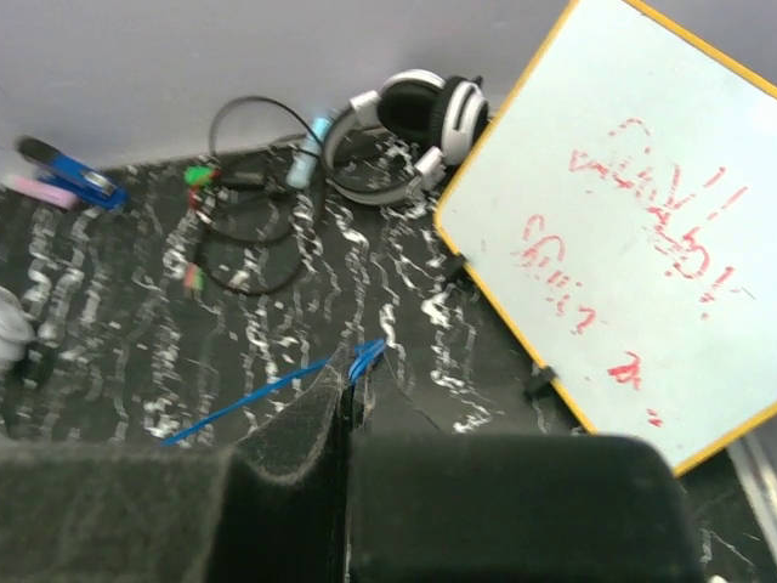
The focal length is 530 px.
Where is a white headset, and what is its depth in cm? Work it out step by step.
Position in the image: (431, 108)
Edges: (382, 89), (434, 185)
Size in the image = √((434 - 382)² + (185 - 89)²) = 109 px
Real size ≈ 14.1 cm
Distance from the camera = focal length × real size / size in the image = 530 × 14.1 / 109 = 68.6 cm
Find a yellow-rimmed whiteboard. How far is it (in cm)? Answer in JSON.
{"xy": [668, 213], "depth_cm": 40.8}
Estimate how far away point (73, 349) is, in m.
0.58
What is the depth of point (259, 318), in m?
0.58
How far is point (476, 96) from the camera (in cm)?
60.7
